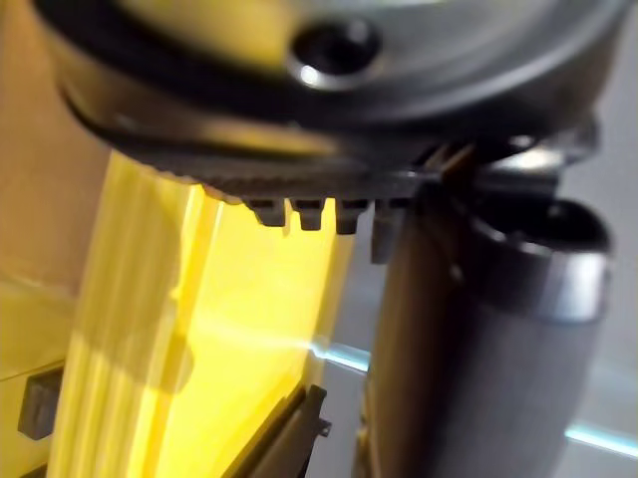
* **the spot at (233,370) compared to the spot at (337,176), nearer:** The spot at (337,176).
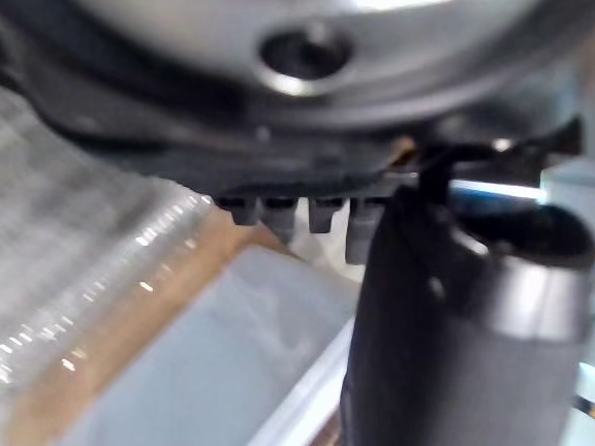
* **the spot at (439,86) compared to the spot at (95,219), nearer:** The spot at (439,86).
